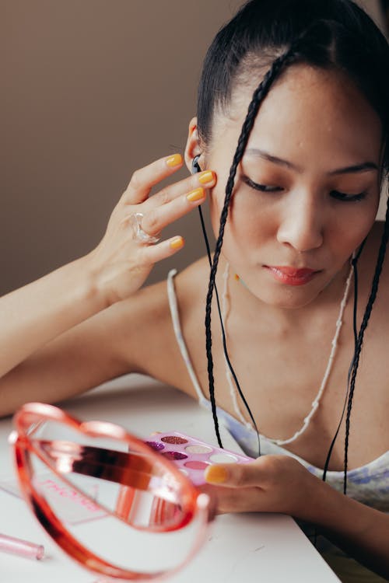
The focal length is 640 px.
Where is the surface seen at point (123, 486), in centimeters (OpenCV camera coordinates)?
(-5, 12, 41)

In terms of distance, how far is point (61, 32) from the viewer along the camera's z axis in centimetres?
142

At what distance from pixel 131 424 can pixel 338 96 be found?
1.68ft

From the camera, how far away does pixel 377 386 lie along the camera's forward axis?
90 centimetres

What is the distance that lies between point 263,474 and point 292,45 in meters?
0.46

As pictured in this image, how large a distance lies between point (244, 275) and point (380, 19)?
1165 millimetres

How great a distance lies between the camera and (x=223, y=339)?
942 millimetres

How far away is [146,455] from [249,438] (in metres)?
0.58

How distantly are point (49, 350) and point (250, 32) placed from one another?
20.8 inches

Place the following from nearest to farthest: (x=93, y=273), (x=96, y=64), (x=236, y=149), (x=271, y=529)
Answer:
(x=271, y=529) → (x=236, y=149) → (x=93, y=273) → (x=96, y=64)

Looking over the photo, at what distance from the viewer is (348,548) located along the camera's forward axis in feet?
2.34

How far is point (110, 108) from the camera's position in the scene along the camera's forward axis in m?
1.51

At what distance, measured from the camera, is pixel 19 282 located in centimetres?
156

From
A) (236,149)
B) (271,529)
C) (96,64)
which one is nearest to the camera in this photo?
(271,529)

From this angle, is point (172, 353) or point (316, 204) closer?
point (316, 204)

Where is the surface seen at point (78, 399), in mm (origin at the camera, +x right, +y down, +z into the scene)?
(-182, 171, 1014)

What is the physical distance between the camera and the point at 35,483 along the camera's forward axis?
1.32 feet

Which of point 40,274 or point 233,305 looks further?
point 40,274

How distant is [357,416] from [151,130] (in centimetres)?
94

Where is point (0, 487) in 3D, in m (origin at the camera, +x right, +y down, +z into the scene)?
(-0.21, 0.21, 0.69)

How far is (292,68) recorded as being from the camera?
0.71 meters

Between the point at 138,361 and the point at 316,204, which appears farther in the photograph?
the point at 138,361

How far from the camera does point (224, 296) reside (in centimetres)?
98
